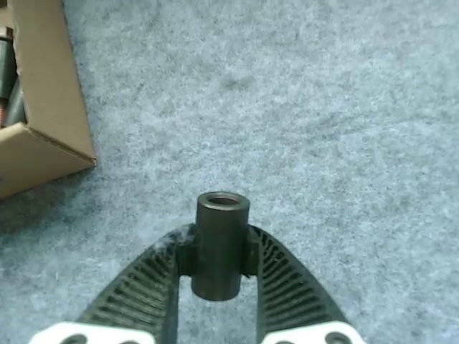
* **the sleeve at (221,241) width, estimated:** 1.8 cm
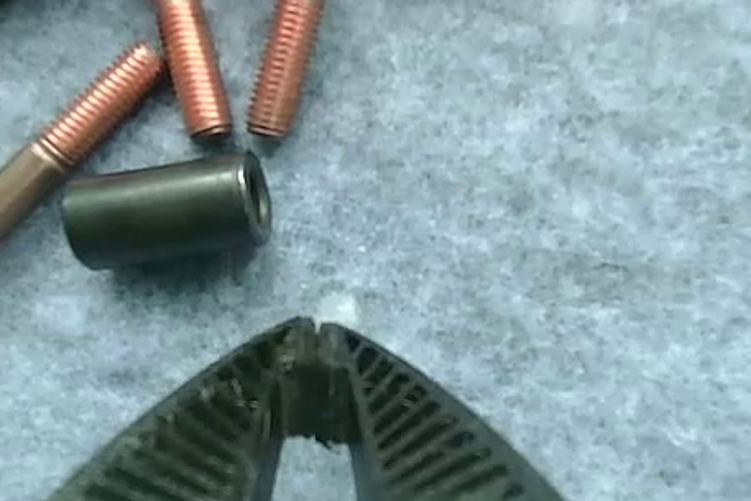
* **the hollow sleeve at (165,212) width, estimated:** 1.7 cm
